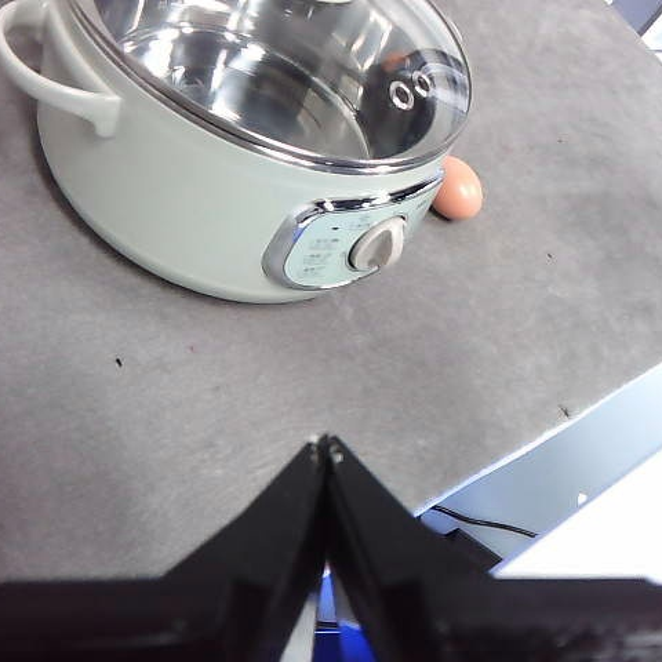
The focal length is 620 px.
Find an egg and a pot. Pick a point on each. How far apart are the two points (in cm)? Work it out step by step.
Egg: pixel (459, 188), depth ≈ 52.0 cm
Pot: pixel (192, 181), depth ≈ 30.2 cm
Offset across the image ≈ 18.2 cm
Depth offset = 52.0 - 30.2 = 21.8 cm
Total distance = √(offset across the image² + depth offset²) = √(18.2² + 21.8²) = 28.4 cm
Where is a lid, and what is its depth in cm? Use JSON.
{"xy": [288, 71], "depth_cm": 46.4}
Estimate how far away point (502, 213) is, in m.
0.572
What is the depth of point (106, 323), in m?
0.362
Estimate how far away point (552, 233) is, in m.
0.586
